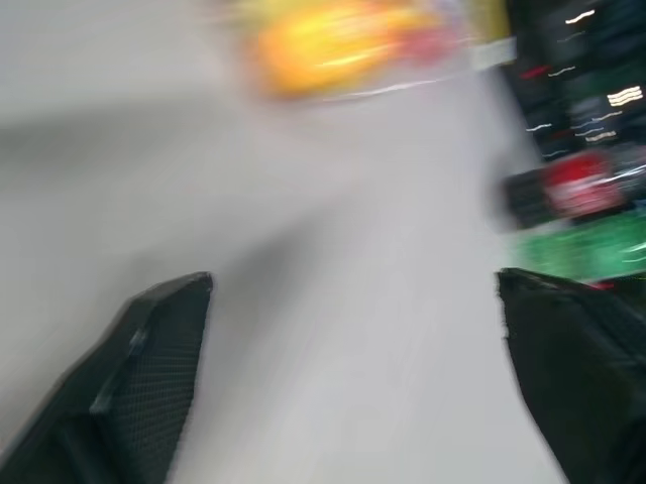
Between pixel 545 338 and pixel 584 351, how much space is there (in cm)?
1.2

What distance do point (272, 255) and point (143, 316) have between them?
0.306 feet

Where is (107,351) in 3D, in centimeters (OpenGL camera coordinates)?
(-3.3, -1.7, -6.3)

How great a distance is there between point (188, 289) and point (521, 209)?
0.410 meters

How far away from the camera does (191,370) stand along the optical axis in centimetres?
8.3

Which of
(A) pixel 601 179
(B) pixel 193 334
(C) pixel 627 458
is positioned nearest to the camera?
(C) pixel 627 458

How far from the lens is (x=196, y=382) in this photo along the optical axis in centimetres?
8.5

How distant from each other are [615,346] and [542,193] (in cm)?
40.1

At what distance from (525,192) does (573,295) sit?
1.294ft

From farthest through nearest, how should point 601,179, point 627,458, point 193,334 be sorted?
point 601,179 → point 193,334 → point 627,458

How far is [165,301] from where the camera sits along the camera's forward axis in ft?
0.247

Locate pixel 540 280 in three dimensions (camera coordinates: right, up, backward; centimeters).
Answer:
(4.7, -0.8, -8.4)

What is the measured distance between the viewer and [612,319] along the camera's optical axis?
0.065 metres

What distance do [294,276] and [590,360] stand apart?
11.7 cm

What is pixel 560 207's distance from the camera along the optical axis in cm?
40.4

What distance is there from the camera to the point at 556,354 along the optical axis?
71 millimetres

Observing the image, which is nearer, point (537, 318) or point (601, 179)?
point (537, 318)

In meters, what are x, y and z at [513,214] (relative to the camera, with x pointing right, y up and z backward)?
(0.199, 0.030, -0.404)

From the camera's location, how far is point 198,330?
0.296 feet

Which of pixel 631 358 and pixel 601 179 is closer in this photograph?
pixel 631 358

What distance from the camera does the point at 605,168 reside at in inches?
14.61

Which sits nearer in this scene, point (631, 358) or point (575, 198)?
point (631, 358)

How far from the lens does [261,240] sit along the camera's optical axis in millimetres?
160
